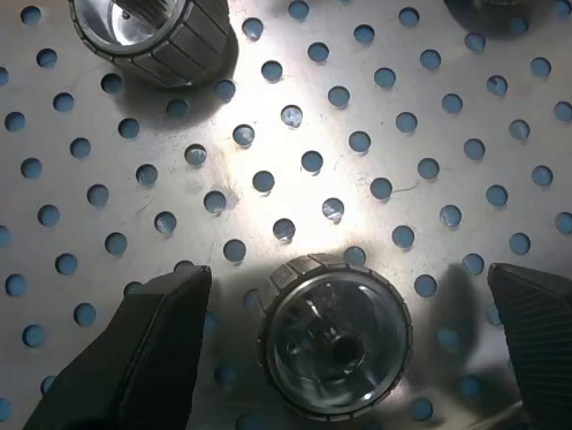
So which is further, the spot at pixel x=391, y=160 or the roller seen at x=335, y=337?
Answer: spot at pixel x=391, y=160
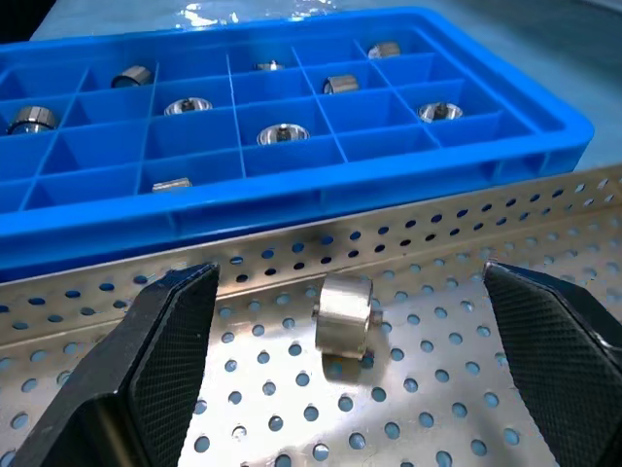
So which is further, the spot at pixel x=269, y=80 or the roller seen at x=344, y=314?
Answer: spot at pixel x=269, y=80
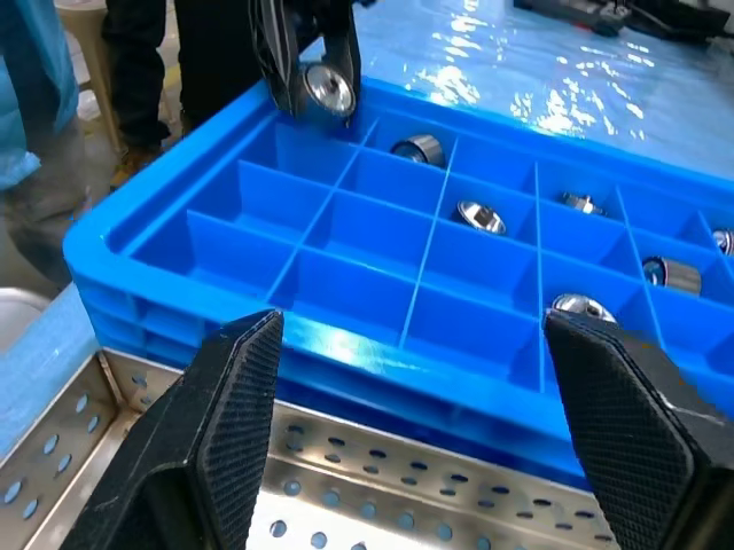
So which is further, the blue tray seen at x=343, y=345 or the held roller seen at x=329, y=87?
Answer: held roller
